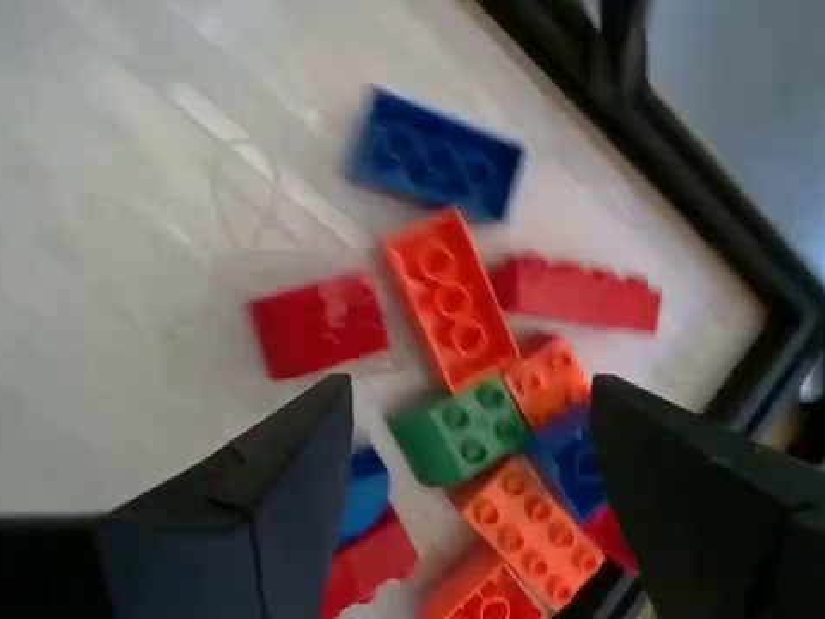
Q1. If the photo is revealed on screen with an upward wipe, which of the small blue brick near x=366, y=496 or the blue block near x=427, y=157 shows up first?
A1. the small blue brick

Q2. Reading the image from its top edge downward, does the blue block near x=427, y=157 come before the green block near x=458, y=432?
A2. yes

